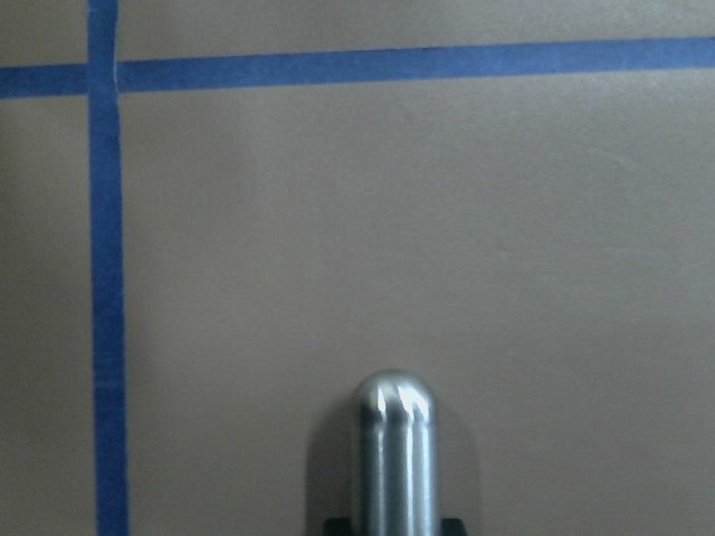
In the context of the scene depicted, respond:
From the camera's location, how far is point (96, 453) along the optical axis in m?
0.156

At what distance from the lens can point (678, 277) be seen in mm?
157

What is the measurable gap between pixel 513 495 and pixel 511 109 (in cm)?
11.6

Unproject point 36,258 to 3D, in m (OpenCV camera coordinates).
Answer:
(-0.098, -0.004, 0.158)

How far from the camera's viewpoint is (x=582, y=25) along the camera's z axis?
16.0 centimetres

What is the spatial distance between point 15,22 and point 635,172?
197mm

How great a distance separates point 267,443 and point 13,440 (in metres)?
0.077

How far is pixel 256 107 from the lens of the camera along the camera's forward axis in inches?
6.28

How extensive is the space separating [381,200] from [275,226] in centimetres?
3.3

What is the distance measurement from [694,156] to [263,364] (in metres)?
0.146

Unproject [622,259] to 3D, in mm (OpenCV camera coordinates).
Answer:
(80, -3, 157)

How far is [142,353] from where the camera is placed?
0.515 ft

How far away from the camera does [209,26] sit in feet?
0.526

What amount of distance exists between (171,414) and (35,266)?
0.062m

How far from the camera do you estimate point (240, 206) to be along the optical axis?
15.8 cm

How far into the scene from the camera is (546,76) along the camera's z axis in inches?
6.27

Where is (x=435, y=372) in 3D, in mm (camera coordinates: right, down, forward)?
(23, 31, 156)

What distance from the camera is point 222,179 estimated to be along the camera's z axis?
0.521ft
